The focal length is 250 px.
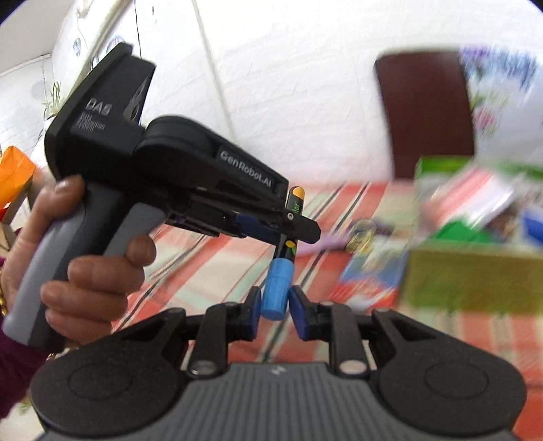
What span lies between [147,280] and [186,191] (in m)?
0.322

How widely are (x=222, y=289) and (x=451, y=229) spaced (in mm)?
282

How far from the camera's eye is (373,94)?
399 millimetres

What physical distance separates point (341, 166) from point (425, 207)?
252 mm

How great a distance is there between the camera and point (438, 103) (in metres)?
0.331

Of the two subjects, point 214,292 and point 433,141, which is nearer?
point 214,292

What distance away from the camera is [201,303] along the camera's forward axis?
11.79 inches

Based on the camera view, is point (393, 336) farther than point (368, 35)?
No

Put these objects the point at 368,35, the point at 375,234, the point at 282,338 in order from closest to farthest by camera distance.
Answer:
1. the point at 282,338
2. the point at 375,234
3. the point at 368,35

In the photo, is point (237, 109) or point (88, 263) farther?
point (237, 109)

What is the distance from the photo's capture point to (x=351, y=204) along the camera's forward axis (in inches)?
16.99

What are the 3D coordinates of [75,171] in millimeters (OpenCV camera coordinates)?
(-99, -31, 91)

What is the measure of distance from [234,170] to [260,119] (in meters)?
0.494

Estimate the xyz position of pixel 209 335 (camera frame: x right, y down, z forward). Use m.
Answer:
(-0.021, 0.031, 0.071)

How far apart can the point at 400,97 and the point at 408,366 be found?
0.459m

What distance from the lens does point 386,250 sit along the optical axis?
0.274 m

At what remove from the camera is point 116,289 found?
10.3 centimetres

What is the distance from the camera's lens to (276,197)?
0.128 m

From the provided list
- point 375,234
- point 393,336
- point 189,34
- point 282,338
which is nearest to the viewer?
point 393,336

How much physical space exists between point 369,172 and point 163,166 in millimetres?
466

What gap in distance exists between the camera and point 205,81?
54.1 centimetres

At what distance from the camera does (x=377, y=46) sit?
0.340 m

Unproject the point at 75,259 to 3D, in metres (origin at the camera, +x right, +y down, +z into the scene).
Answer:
(-0.094, 0.011, 0.088)
